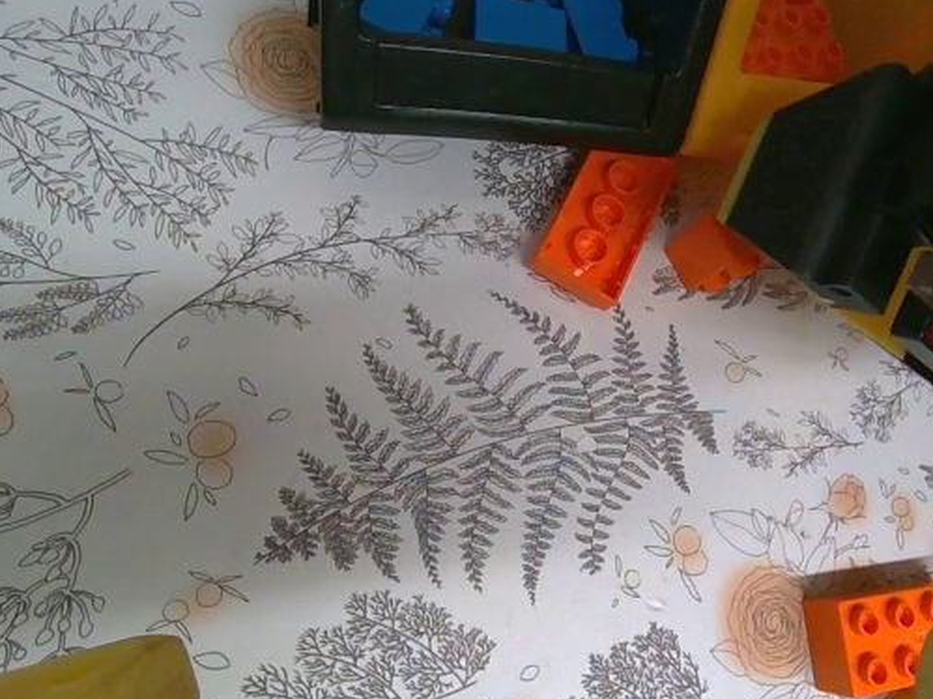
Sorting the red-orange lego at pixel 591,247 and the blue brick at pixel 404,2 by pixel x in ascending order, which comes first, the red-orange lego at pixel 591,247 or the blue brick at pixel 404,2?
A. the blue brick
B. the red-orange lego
A
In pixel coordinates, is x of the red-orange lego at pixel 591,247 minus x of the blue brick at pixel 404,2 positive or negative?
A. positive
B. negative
A
